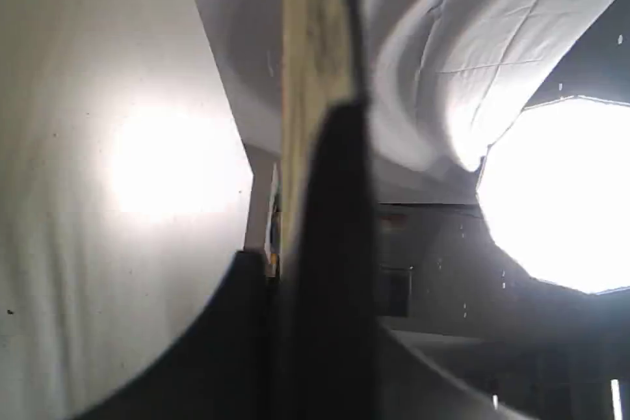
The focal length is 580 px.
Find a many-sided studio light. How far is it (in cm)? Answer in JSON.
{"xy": [586, 178], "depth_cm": 266.6}
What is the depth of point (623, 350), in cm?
413.8
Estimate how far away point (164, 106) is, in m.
0.476
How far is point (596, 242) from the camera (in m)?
2.614
